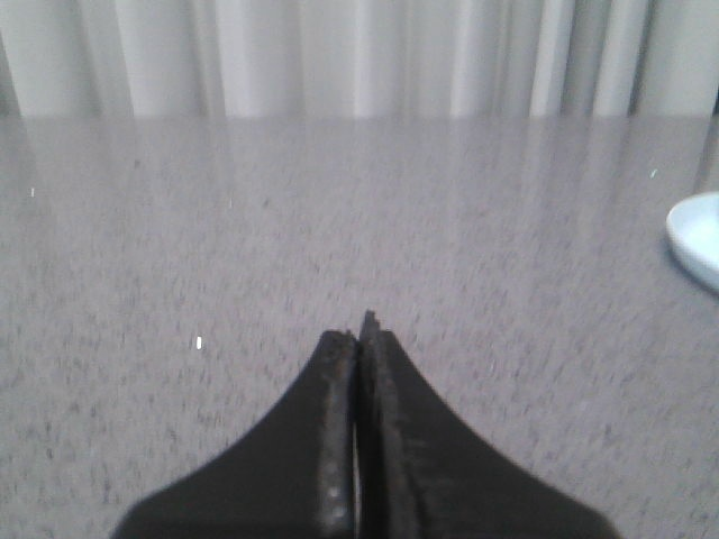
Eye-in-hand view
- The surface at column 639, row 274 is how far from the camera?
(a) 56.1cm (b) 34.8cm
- (b) 34.8cm
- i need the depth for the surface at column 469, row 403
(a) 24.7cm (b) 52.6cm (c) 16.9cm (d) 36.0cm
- (a) 24.7cm
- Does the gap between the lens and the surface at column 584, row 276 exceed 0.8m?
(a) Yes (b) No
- (b) No
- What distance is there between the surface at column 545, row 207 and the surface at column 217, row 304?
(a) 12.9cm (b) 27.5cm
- (b) 27.5cm
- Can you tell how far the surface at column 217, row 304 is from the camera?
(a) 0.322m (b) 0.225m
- (a) 0.322m
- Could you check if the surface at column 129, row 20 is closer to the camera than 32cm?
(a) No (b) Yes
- (a) No
